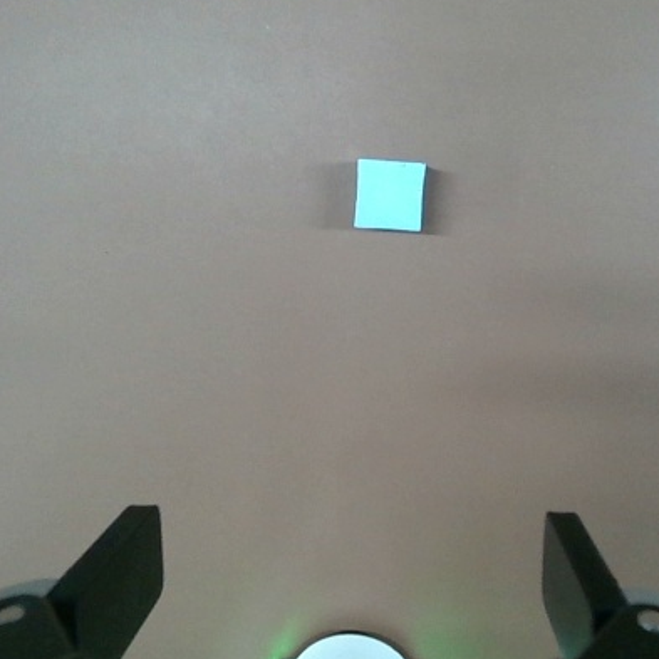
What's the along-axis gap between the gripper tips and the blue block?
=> 41.2cm
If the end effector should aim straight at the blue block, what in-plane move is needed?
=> Right 0.7cm, up 13.1cm
